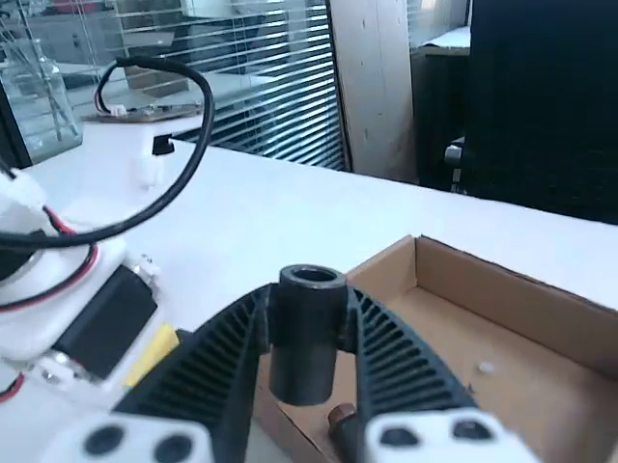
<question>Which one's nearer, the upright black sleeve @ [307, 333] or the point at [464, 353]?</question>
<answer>the upright black sleeve @ [307, 333]</answer>
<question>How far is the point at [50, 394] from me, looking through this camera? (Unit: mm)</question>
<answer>roughly 243 mm</answer>
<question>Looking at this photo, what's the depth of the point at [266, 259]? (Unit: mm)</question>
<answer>roughly 357 mm</answer>
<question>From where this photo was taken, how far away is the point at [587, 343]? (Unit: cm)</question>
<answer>roughly 24.7 cm</answer>
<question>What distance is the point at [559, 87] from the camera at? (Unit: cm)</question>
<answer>roughly 61.3 cm</answer>
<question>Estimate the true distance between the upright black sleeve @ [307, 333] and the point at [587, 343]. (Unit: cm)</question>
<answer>roughly 20.4 cm</answer>
